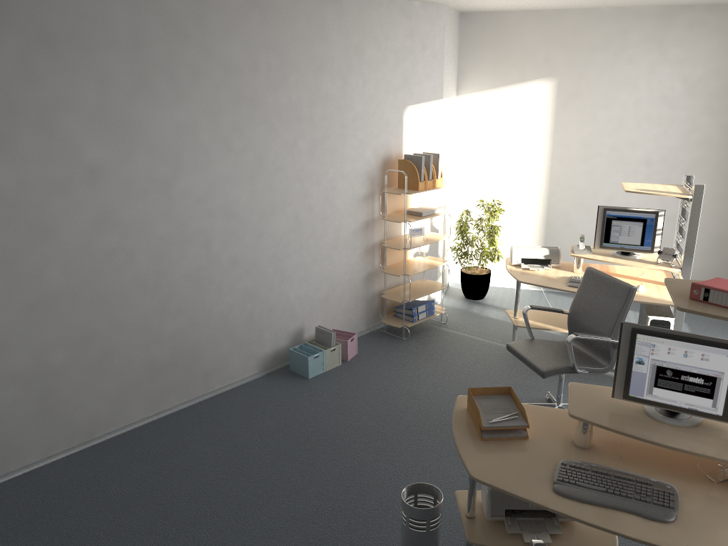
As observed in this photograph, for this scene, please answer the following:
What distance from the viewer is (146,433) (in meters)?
4.40

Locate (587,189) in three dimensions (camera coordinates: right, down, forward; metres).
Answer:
(2.41, -0.90, 6.82)

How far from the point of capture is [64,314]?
397 centimetres

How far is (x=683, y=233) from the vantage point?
535cm

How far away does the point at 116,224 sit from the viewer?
4089 mm

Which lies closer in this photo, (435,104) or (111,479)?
(111,479)

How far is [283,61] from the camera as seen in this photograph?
476 centimetres

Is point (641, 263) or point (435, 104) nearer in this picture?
point (641, 263)

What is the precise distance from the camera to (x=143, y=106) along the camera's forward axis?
4.06 metres

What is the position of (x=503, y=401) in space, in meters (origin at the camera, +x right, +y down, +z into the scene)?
(0.70, 0.65, 3.17)

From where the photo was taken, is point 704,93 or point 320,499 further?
point 704,93

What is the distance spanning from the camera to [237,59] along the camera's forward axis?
14.7ft

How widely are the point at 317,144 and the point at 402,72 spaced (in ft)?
3.89

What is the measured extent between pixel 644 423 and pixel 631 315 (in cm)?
398

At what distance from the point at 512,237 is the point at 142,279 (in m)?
4.34

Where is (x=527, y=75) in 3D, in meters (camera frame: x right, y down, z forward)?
(1.72, -2.08, 6.67)

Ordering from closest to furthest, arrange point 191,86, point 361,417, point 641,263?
point 191,86
point 361,417
point 641,263

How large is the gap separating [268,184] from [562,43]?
11.8ft

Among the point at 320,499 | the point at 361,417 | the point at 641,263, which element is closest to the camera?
the point at 320,499

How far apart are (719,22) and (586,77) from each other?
1254 millimetres

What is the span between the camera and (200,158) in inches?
174

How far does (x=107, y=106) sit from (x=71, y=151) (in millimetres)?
359

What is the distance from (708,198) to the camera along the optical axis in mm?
6490
